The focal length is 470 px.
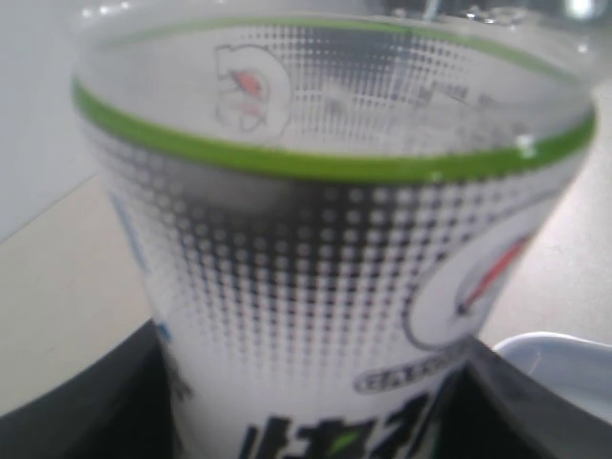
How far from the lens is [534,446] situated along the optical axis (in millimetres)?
62

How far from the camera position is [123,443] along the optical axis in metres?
0.071

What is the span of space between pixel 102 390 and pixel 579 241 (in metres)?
0.224

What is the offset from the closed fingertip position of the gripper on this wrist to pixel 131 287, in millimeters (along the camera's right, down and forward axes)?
(-97, 12, 142)

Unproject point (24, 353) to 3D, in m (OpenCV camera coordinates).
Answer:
(-0.137, 0.071, 0.232)

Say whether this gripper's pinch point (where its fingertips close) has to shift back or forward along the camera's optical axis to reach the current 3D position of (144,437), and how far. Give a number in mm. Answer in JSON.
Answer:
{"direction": "back", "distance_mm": 39}

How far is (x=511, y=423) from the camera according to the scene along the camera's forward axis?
6.8 centimetres

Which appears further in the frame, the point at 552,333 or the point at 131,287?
the point at 131,287

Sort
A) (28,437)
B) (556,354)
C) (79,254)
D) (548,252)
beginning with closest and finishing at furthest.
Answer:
(28,437)
(556,354)
(548,252)
(79,254)

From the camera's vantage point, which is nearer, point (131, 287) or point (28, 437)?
point (28, 437)

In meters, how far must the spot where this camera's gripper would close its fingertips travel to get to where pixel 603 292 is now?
0.147

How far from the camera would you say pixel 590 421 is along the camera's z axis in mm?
69

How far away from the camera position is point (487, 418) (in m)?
0.074

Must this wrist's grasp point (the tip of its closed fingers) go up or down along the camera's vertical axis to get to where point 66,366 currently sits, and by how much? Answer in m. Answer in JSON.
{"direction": "down", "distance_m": 0.041}

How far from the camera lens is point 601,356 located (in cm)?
16.5

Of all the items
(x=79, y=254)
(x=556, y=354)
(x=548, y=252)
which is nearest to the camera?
(x=556, y=354)

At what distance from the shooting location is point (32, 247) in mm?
316

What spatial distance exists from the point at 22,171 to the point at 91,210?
2.09 inches

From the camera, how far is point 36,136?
34.4cm

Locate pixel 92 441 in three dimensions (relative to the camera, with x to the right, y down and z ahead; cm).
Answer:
(-2.7, 3.0, 6.1)

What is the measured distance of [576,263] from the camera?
21.6 cm

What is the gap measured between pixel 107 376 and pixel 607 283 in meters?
0.204

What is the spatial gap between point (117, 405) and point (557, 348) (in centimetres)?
15.6

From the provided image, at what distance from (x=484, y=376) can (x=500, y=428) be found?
1.3 centimetres

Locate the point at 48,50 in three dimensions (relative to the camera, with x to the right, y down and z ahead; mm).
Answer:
(-185, -114, 343)
